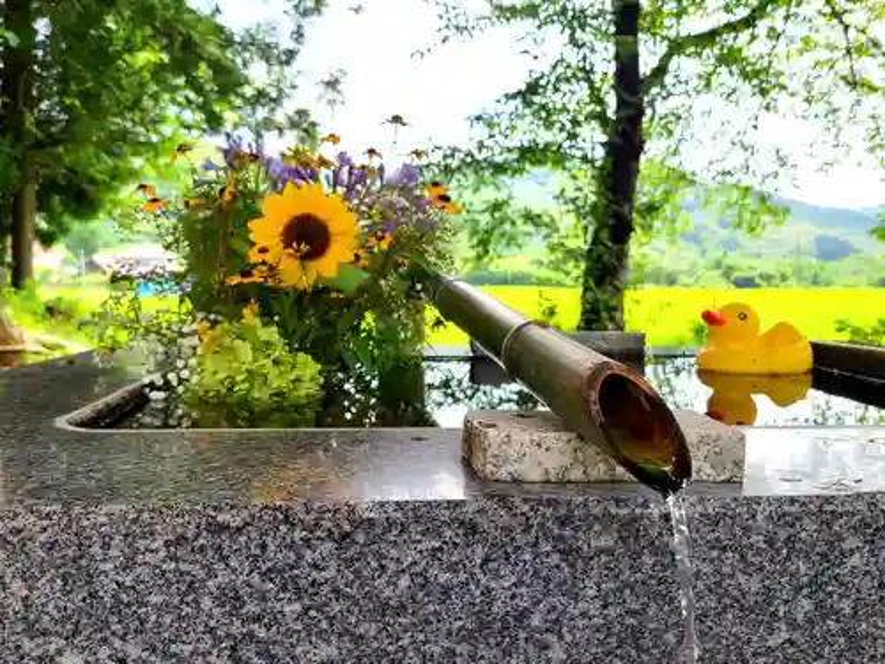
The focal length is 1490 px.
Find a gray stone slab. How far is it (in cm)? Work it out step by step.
Pixel: (579, 457)
Edges: (462, 447), (742, 454)
Apparent size = √((742 - 462)² + (454 - 447)²) = 280 px
Physical size ≈ 24.3 cm
Distance from the camera = focal length × physical size / apparent size = 1490 × 24.3 / 280 = 129.3 cm
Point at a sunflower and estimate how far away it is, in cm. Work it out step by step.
Pixel: (305, 232)
Edges: (262, 204), (349, 261)
Apparent size = √((349 - 262)² + (261 - 204)²) = 104 px
Physical size ≈ 11.4 cm
Distance from the camera = focal length × physical size / apparent size = 1490 × 11.4 / 104 = 163.3 cm
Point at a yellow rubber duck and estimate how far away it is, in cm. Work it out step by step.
Pixel: (751, 346)
Edges: (708, 337), (811, 356)
Apparent size = √((811 - 708)² + (356 - 337)²) = 105 px
Physical size ≈ 16.7 cm
Distance from the camera = focal length × physical size / apparent size = 1490 × 16.7 / 105 = 237.0 cm
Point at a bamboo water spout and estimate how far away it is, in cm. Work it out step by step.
Pixel: (574, 385)
Edges: (425, 271), (691, 473)
Apparent size = √((691 - 425)² + (473 - 271)²) = 334 px
Physical size ≈ 28.6 cm
Distance from the camera = focal length × physical size / apparent size = 1490 × 28.6 / 334 = 127.6 cm
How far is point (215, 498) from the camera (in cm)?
123.8
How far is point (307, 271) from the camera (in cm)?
166.9
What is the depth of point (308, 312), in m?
1.778
